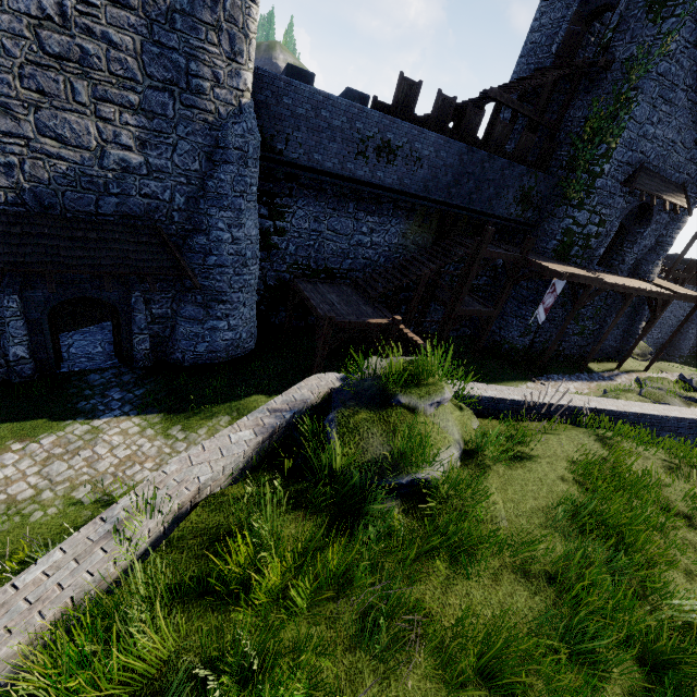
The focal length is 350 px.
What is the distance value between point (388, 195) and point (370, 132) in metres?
2.75

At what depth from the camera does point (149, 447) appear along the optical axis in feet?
33.7

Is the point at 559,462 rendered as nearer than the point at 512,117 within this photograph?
Yes

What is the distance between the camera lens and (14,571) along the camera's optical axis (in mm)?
6859

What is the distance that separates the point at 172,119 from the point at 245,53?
2.88 meters

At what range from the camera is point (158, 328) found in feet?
42.8

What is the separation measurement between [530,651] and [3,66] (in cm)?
1409

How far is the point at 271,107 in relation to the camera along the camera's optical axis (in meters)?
12.5

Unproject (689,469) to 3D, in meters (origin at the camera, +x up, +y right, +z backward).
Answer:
(-2.46, 6.92, -7.06)

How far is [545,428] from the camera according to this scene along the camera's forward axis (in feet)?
23.9

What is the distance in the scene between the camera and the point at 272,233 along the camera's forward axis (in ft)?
50.6

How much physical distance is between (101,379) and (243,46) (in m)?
11.4

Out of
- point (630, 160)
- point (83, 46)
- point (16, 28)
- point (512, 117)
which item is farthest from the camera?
point (512, 117)

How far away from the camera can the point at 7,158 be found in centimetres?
866

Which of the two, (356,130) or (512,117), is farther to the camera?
(512,117)

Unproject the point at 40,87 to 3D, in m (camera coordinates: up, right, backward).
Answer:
(6.26, -7.38, -8.36)

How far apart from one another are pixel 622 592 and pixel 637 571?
89 cm

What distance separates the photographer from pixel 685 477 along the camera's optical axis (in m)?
6.99

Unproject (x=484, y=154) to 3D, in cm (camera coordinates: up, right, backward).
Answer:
(953, 664, -1708)

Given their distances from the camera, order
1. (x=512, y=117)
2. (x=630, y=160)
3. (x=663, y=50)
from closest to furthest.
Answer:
(x=663, y=50) < (x=630, y=160) < (x=512, y=117)

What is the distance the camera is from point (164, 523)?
3.90 m

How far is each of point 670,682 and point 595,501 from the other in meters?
1.96

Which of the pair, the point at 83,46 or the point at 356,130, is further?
the point at 356,130
